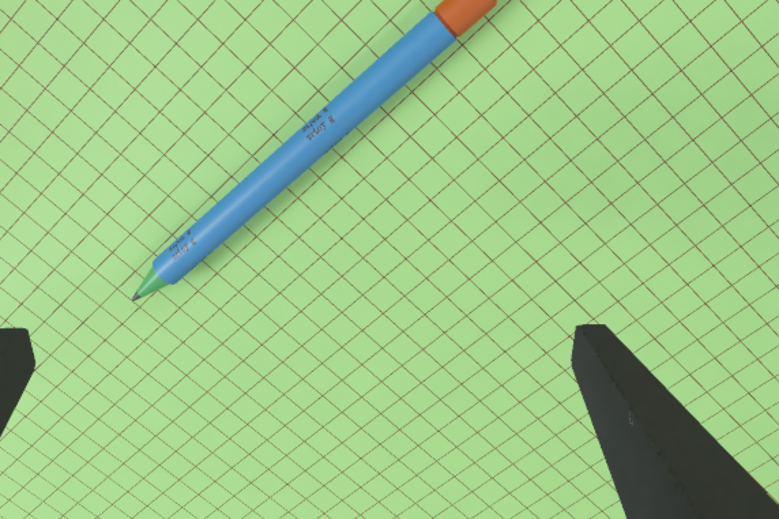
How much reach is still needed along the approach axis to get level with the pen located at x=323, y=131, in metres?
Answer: Approx. 0.072 m.
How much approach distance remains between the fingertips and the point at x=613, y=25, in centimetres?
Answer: Approx. 8.0 cm.
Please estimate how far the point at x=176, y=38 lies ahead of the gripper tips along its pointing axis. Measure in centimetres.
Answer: Approx. 8.4 cm.
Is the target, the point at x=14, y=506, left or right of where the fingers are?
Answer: Left.
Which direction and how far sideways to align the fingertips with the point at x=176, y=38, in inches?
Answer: Left by 1.5 in.
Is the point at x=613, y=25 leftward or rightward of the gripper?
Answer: Right.
